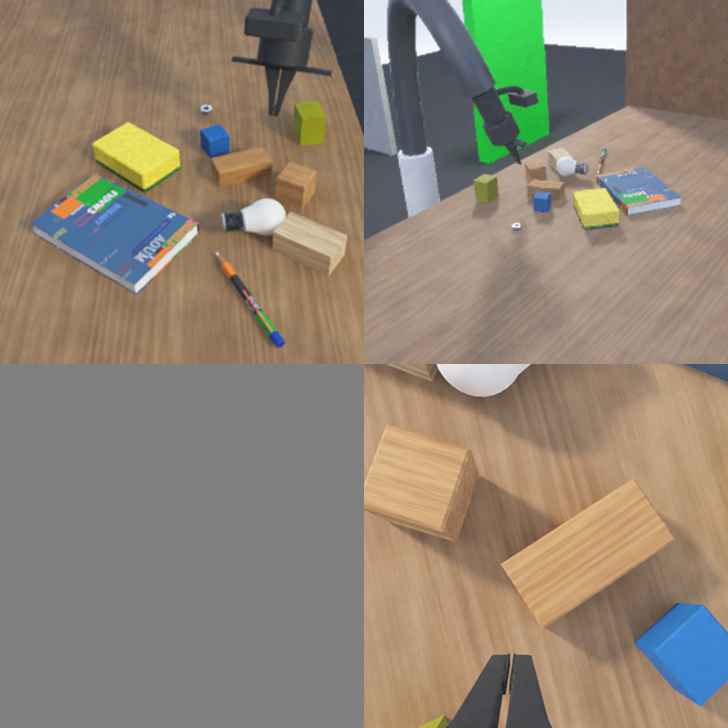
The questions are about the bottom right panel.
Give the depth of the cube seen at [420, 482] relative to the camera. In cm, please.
16 cm.
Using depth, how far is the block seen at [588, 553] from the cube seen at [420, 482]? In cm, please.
8 cm.
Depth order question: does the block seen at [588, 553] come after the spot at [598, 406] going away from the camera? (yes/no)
No.
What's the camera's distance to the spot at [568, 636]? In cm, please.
20 cm.
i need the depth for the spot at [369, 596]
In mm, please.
194 mm.
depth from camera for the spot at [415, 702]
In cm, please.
19 cm.
